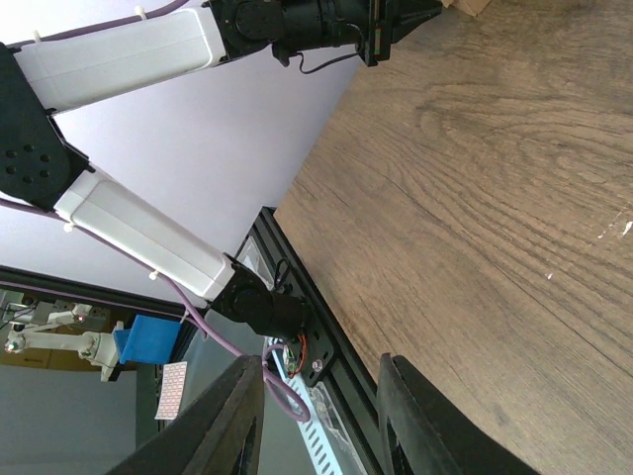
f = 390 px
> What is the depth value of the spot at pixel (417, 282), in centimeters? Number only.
42.0
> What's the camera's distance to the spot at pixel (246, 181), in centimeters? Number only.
76.4
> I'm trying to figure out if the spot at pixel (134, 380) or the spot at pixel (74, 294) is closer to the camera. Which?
spot at pixel (74, 294)
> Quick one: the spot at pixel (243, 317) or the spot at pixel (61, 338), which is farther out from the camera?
spot at pixel (61, 338)
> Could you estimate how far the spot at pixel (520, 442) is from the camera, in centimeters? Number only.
29.4
